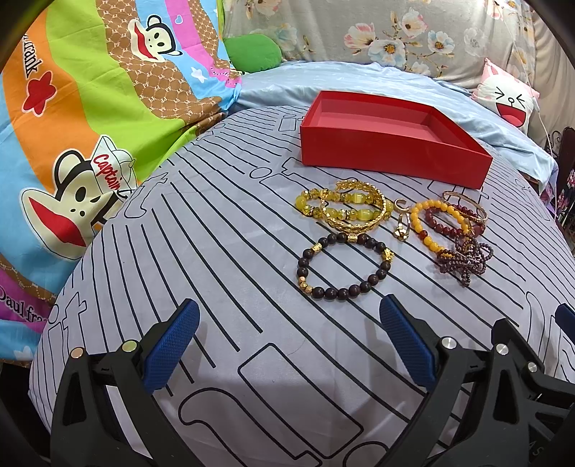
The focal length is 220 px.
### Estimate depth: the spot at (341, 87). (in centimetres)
46.9 centimetres

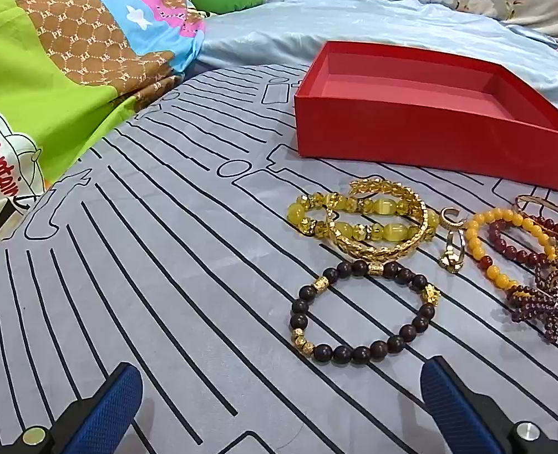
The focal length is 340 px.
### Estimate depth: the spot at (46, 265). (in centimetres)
19.1 centimetres

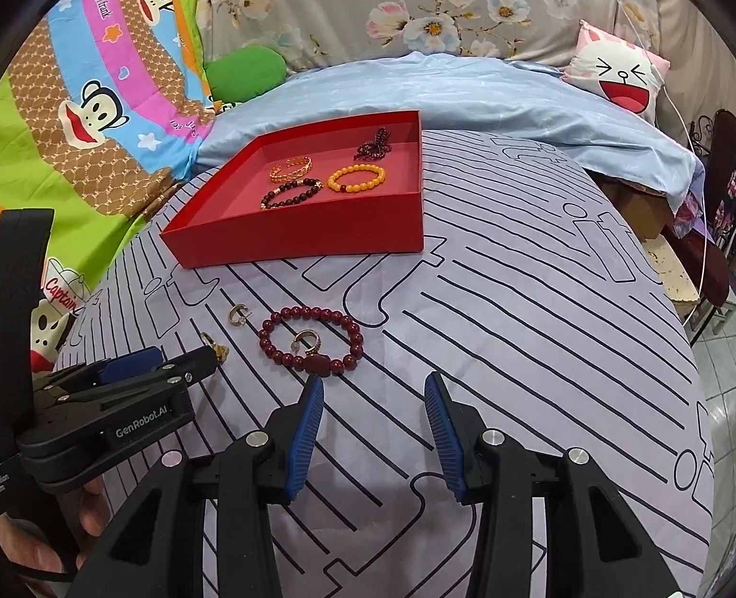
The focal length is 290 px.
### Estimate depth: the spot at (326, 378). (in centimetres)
16.6 centimetres

